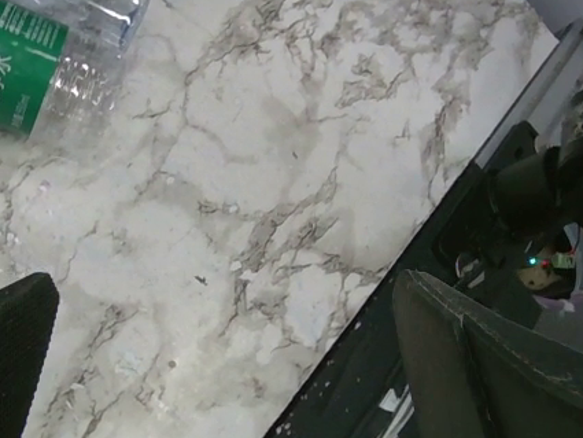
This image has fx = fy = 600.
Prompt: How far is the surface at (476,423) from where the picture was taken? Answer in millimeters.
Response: I'd say 102 mm.

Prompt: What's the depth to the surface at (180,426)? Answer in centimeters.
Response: 33.0 cm.

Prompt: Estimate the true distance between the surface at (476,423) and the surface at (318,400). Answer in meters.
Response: It comes to 0.291 m.

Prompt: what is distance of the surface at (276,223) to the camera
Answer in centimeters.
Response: Approximately 40.4 cm.

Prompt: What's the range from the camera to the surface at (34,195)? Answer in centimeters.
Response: The depth is 32.2 cm.

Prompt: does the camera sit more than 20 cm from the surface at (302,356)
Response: yes

